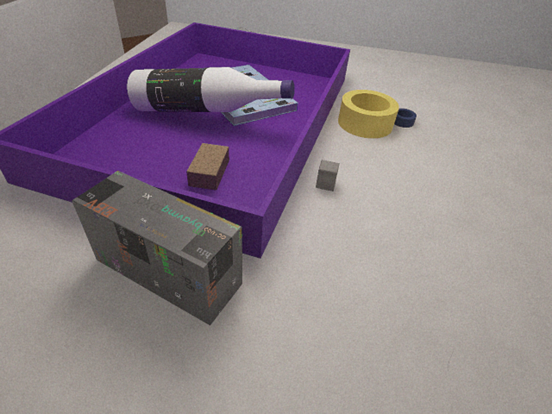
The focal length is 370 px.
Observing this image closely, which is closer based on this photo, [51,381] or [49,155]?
[51,381]

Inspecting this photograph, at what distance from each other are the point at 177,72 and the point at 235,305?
43.9cm

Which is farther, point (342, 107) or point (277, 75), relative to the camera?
point (277, 75)

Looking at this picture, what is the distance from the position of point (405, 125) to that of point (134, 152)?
0.520 meters

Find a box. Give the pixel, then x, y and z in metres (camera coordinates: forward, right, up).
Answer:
(163, 243), at (0.347, -0.107, -0.035)

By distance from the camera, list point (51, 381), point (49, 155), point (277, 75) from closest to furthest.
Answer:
point (51, 381) < point (49, 155) < point (277, 75)

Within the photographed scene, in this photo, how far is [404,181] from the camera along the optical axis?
607mm

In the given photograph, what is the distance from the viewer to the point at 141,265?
390 millimetres

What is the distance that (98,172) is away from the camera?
1.511ft

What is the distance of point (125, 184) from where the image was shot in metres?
0.407

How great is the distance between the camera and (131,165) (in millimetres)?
590

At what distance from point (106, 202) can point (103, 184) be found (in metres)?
0.032

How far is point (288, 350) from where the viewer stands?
0.379 m

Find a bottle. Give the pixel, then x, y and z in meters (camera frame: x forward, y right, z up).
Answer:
(201, 90), at (0.625, -0.128, 0.200)

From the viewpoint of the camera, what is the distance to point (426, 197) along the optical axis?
58.0 centimetres

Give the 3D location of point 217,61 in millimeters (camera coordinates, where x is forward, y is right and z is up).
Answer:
(928, -148, 369)

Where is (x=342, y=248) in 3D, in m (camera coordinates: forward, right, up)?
(0.488, 0.089, -0.056)

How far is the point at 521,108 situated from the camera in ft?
2.762

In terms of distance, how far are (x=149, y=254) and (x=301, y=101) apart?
1.775ft
